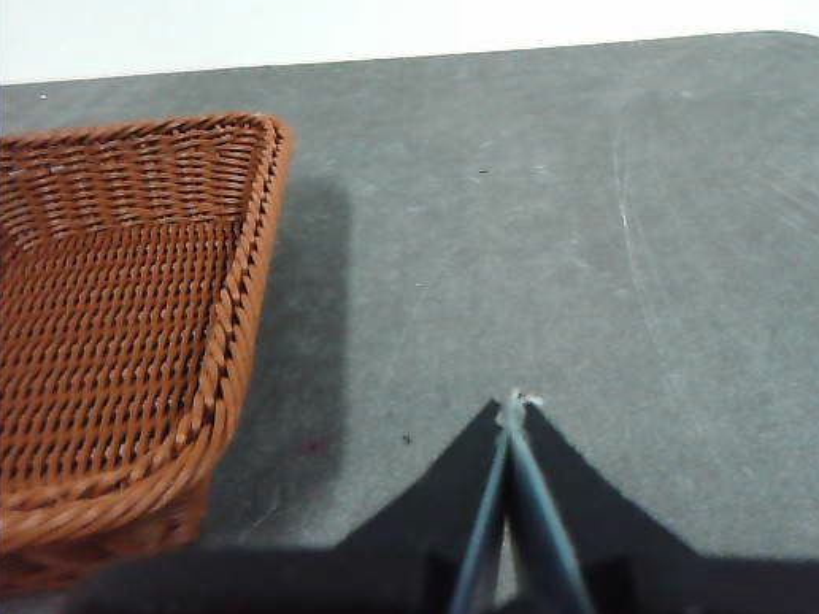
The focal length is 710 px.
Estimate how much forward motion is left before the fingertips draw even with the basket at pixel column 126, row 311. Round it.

20 centimeters

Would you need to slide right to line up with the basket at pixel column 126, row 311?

no

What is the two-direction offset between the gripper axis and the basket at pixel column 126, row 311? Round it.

19 centimeters to the left, then 7 centimeters down

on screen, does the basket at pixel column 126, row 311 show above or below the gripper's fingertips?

above

